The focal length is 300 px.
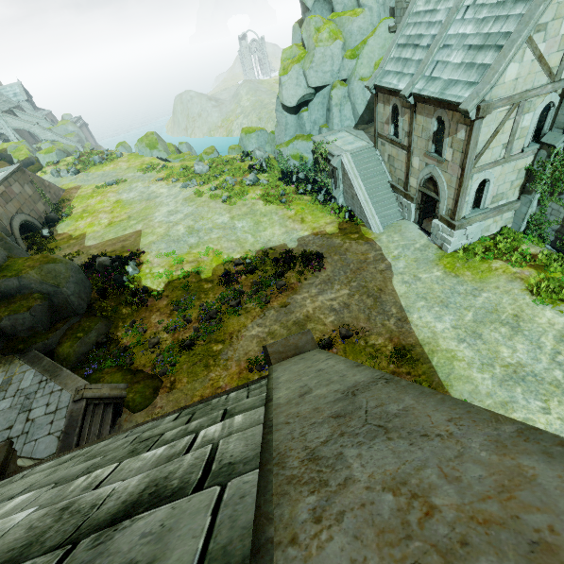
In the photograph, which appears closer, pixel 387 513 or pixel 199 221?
pixel 387 513

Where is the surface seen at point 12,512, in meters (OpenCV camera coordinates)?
(-2.15, 1.84, 2.46)

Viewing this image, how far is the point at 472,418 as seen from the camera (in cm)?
97

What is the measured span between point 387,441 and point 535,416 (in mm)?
13138

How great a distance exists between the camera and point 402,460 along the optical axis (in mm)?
891

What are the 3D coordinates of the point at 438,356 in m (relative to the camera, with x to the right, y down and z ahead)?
(6.63, 3.14, 12.75)

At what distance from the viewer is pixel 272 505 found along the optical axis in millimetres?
910

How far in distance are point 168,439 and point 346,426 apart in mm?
2383

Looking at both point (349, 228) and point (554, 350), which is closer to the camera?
point (554, 350)

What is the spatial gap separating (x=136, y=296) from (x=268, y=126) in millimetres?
52809

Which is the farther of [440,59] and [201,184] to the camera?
[201,184]

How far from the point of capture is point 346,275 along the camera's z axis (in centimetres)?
1753

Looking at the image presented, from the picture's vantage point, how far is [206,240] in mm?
22356

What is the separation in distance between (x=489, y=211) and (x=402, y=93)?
25.6 feet

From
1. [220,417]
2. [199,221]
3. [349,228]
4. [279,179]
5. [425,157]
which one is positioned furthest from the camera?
[279,179]

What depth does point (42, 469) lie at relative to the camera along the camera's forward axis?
4.02m

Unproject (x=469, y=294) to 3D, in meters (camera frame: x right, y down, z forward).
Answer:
(9.22, 0.59, 14.80)

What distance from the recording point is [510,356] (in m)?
12.1

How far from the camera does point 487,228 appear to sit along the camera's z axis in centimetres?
1684

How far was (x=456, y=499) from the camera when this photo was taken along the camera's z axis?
669 millimetres

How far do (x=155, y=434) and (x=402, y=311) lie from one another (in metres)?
13.6

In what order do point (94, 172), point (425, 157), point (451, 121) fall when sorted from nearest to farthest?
1. point (451, 121)
2. point (425, 157)
3. point (94, 172)

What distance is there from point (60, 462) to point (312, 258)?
1629 cm
